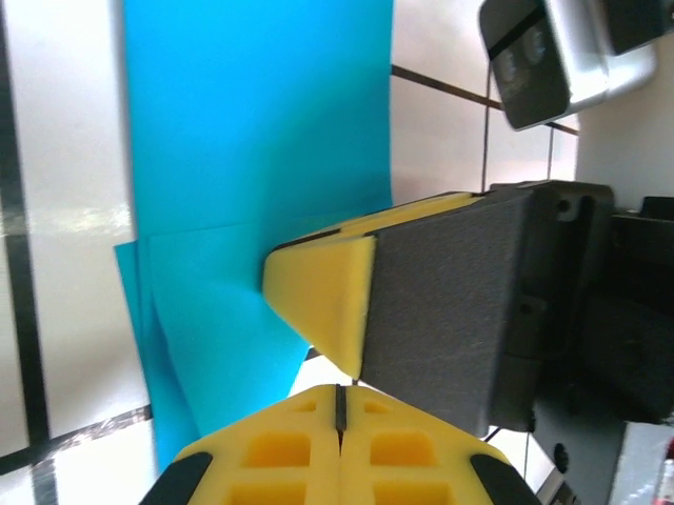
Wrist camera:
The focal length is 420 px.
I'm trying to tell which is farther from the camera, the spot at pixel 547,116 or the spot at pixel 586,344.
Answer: the spot at pixel 547,116
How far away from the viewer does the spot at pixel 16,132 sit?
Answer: 0.079 m
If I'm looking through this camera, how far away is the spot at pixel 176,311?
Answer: 0.106 m
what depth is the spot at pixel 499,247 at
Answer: 0.093 m
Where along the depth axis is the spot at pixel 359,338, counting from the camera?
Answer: 0.098 m
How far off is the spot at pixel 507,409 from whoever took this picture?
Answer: 0.104 m
